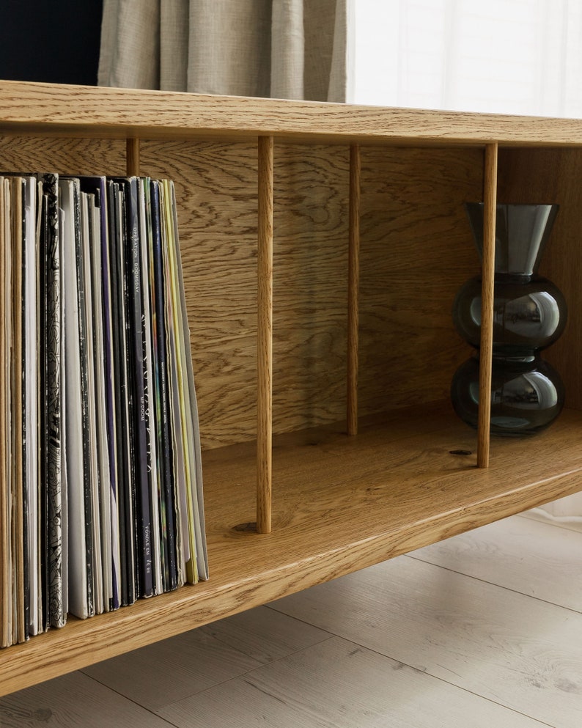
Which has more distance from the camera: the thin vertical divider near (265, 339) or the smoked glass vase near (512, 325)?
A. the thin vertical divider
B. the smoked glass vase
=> B.
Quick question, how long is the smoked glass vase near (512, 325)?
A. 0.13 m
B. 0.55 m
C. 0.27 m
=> C.
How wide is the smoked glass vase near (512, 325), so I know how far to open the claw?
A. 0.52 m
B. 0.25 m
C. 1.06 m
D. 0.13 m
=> D.
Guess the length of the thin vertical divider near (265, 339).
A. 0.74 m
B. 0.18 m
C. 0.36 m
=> C.
